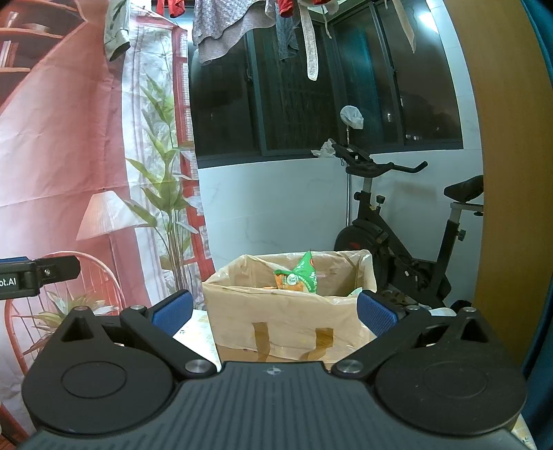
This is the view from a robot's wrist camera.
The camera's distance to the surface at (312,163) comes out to 5.5 ft.
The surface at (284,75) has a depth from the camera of 5.4 ft.
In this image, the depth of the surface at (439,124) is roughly 3.9 ft.
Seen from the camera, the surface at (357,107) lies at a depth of 5.9 ft.
